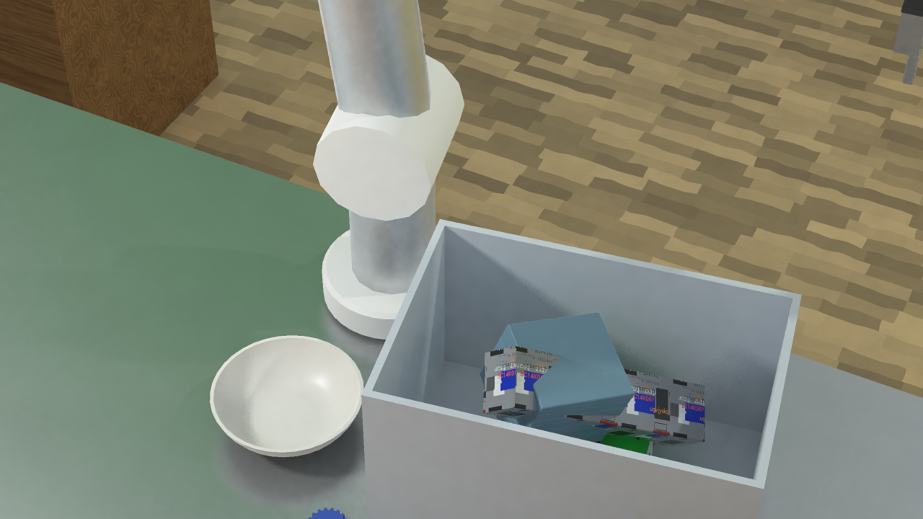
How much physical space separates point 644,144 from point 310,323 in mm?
1564

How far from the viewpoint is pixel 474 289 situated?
134.4 cm

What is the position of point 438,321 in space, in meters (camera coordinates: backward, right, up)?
(-1.356, -0.020, -0.054)

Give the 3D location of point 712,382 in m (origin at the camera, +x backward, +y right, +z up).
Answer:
(-1.338, 0.213, -0.104)

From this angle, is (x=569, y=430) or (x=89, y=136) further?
(x=89, y=136)

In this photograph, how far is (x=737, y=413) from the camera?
135.6cm

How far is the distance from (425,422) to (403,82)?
11.20 inches

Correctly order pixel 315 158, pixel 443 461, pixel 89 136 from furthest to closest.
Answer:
pixel 89 136 → pixel 315 158 → pixel 443 461

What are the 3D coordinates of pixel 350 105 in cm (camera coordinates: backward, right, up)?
(-129.3, -9.1, 12.6)

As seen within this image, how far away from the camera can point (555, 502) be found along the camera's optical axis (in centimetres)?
119.2

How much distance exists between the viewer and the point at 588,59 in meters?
3.10

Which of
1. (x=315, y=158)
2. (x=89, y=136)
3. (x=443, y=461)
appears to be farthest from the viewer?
(x=89, y=136)

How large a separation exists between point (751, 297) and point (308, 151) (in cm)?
173.2

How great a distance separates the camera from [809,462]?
1.34 meters

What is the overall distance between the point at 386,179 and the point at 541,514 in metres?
0.31

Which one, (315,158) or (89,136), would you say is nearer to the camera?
(315,158)

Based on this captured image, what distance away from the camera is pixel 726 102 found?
3.01 meters

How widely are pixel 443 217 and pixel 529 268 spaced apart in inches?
57.85

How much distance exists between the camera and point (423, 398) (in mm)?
1364

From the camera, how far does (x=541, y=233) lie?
9.004 ft

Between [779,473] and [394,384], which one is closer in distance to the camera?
[394,384]

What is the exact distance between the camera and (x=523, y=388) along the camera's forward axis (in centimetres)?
118.0

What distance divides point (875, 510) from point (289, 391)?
511 millimetres
